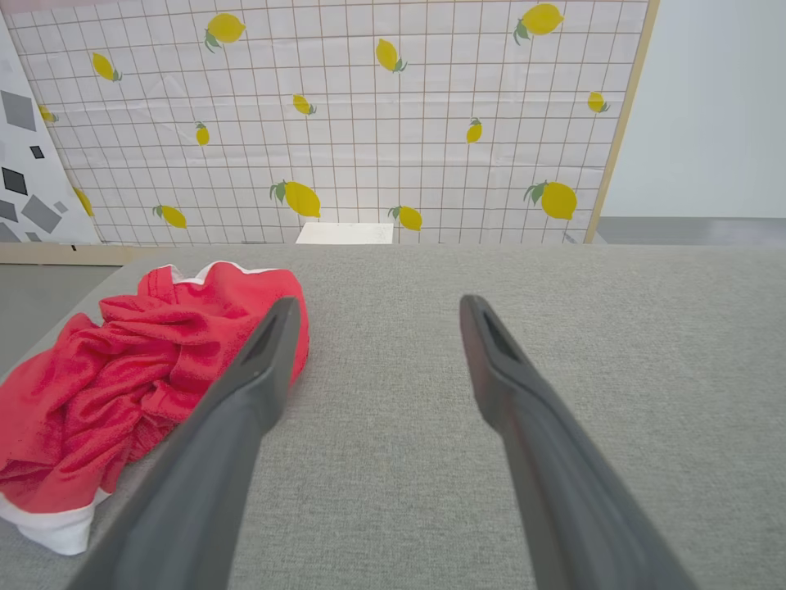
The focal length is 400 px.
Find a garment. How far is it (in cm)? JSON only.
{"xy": [83, 408], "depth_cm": 21.0}
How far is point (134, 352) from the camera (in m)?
0.243
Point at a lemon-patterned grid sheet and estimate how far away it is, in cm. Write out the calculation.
Location: (250, 115)
Edges: (47, 122), (616, 122)
Size in pixels = 616 - 47 = 569 px
Physical size ≈ 125.3 cm
Distance = focal length * physical size / size in pixels = 400 * 125.3 / 569 = 88.1 cm
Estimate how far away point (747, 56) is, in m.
0.862
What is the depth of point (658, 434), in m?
0.233
